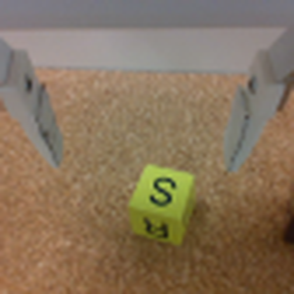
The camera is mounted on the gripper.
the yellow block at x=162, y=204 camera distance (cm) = 22
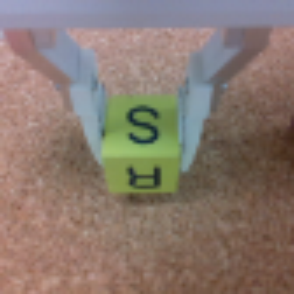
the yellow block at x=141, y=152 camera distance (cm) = 17
